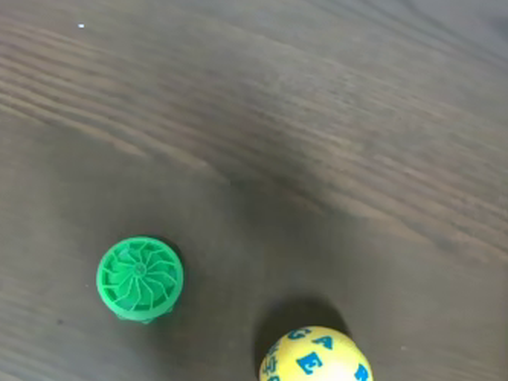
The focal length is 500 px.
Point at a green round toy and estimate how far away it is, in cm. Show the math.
Pixel: (141, 267)
Endpoints: (97, 271), (182, 286)
Size in pixels = √((182 - 97)² + (286 - 271)²) = 86 px
Physical size ≈ 5.1 cm
Distance = focal length · physical size / size in pixels = 500 · 5.1 / 86 = 29.7 cm
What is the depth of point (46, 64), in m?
0.368
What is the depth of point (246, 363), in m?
0.322
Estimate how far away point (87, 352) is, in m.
0.306
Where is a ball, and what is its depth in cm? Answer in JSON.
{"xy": [313, 372], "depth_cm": 26.3}
